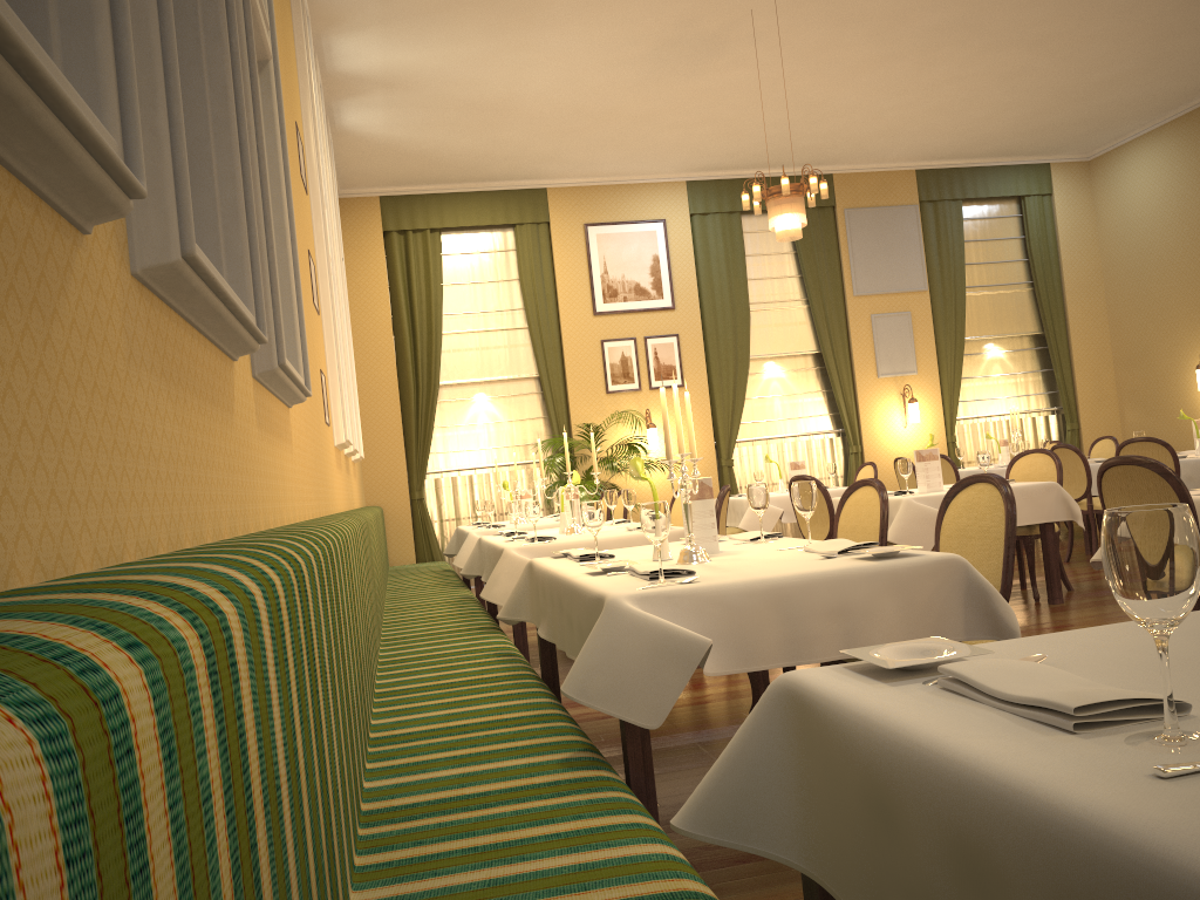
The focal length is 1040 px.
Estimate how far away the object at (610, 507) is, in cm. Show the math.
Edge pixels: (611, 488), (611, 524)
Physical size ≈ 23.1 cm
Apparent size = 524 − 488 = 36 px
Distance from the camera = focal length × physical size ÷ apparent size = 1040 × 23.1 ÷ 36 = 667.3 cm
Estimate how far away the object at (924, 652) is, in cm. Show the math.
Edge pixels: (841, 653), (988, 652)
Physical size ≈ 20.8 cm
Apparent size = √((988 − 841)² + (653 − 652)²) = 147 px
Distance from the camera = focal length × physical size ÷ apparent size = 1040 × 20.8 ÷ 147 = 147.2 cm
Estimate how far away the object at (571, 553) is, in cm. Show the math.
Edge pixels: (553, 553), (594, 553)
Physical size ≈ 17.3 cm
Apparent size = 594 − 553 = 41 px
Distance from the camera = focal length × physical size ÷ apparent size = 1040 × 17.3 ÷ 41 = 438.8 cm
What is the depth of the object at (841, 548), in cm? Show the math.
Edge pixels: (804, 550), (879, 544)
Physical size ≈ 23.8 cm
Apparent size = √((879 − 804)² + (550 − 544)²) = 75 px
Distance from the camera = focal length × physical size ÷ apparent size = 1040 × 23.8 ÷ 75 = 330.0 cm
